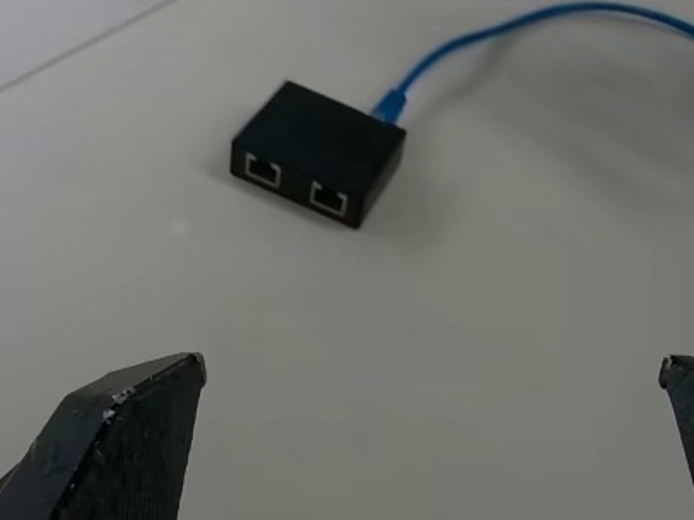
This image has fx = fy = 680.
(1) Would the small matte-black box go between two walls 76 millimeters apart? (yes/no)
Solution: Yes
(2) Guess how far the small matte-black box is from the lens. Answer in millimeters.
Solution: 231 millimeters
